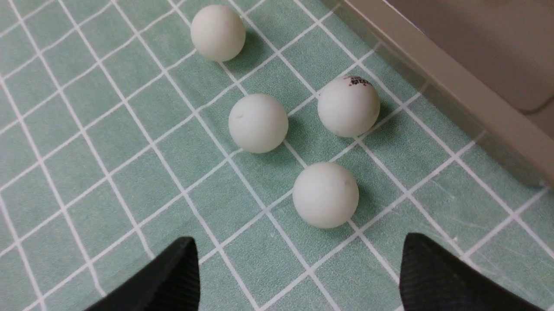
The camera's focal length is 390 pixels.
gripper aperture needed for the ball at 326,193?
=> Measured across, the ball at 326,193 comes to 3.9 cm.
